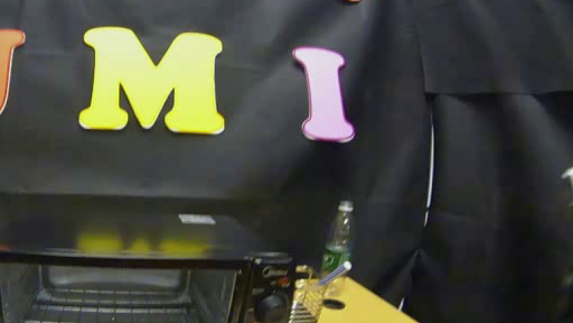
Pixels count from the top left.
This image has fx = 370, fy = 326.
In terms of distance from the camera, does the spot at (7, 14) exceed the spot at (311, 72)? -> nope
Judging from the image, how far is the spot at (205, 295) from the spot at (7, 14) (cm)? Digits only. -> 78.9
Is the spot at (55, 53) less than 30cm out from the lens? -> nope
